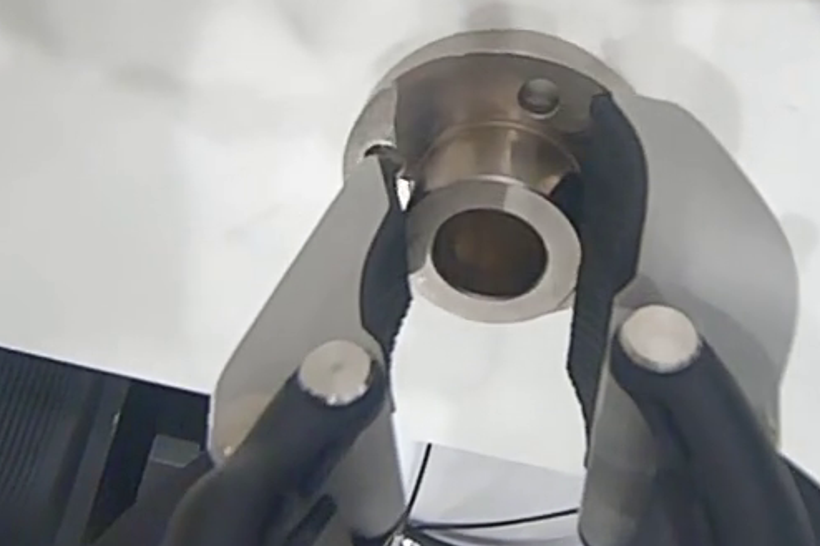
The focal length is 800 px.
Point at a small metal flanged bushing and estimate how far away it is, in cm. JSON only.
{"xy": [475, 253], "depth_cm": 12.9}
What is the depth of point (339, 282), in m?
0.10
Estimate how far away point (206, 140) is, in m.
0.15
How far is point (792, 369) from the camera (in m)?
0.16
